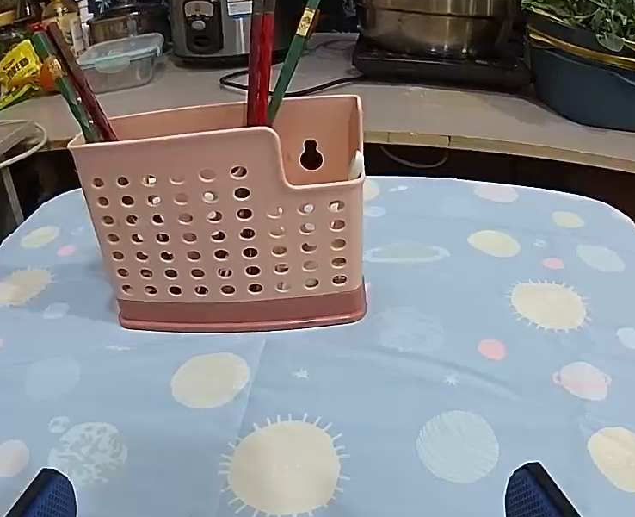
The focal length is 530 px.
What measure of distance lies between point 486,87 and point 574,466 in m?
0.67

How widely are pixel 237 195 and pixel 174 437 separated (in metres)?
0.15

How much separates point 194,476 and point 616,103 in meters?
0.70

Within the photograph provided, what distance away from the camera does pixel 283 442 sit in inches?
11.35

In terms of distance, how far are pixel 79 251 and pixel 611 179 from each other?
657mm

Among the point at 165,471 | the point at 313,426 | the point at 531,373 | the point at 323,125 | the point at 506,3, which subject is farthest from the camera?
the point at 506,3

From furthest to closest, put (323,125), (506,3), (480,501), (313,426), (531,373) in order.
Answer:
(506,3), (323,125), (531,373), (313,426), (480,501)

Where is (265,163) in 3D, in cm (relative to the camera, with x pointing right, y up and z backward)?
(-3.0, 5.7, -31.2)

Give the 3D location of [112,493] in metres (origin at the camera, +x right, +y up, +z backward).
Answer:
(-0.115, -0.129, -0.261)

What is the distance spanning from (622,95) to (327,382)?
1.966 ft

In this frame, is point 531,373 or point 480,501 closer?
point 480,501

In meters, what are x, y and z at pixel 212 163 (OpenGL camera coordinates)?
(-0.061, 0.057, -0.309)

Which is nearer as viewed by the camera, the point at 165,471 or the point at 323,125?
the point at 165,471

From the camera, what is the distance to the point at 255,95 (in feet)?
1.09

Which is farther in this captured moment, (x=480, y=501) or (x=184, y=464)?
(x=184, y=464)

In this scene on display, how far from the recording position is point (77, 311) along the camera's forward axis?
1.321 ft

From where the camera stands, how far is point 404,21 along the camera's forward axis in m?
0.76

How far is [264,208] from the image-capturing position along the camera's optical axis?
32.8 cm

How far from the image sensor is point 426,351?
0.35 m

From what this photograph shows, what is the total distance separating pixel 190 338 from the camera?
0.37 meters

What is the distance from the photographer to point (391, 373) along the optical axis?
33.0 centimetres

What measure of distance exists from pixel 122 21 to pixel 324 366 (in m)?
0.98

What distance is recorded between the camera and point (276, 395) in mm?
319
